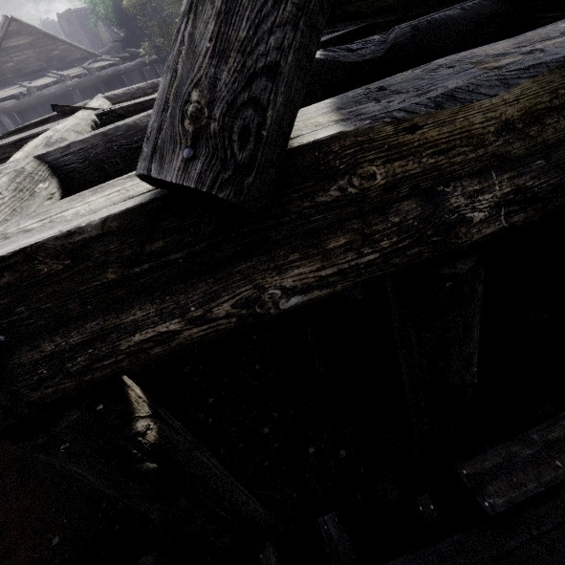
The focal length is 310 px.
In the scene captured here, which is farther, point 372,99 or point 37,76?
point 37,76

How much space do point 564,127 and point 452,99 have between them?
67 cm

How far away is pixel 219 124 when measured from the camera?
820 mm

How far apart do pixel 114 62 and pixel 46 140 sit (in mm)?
25358

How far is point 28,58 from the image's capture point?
19210mm

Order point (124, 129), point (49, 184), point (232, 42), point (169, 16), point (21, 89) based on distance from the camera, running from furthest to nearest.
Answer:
1. point (169, 16)
2. point (21, 89)
3. point (124, 129)
4. point (49, 184)
5. point (232, 42)

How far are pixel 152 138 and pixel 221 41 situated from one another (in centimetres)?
32

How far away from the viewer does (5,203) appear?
1.78m

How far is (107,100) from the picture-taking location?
561 centimetres

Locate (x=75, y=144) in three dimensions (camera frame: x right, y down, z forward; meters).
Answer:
(-1.63, -1.08, 2.34)

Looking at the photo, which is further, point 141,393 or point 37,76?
point 37,76

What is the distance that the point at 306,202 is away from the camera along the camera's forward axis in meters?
1.25

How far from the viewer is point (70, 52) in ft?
67.9

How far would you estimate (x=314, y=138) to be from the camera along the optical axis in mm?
1108

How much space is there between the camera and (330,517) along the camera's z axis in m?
2.89

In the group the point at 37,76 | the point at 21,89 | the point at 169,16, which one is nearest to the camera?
the point at 21,89

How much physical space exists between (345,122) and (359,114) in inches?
3.8

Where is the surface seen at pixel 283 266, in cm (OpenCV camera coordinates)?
(0, -7, 136)

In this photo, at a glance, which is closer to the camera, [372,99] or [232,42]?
[232,42]

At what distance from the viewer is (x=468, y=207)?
4.66ft

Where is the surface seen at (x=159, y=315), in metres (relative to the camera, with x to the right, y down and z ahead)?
(-0.54, 0.14, 1.34)

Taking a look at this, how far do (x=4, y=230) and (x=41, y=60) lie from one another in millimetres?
27853

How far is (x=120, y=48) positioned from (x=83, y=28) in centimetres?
3581
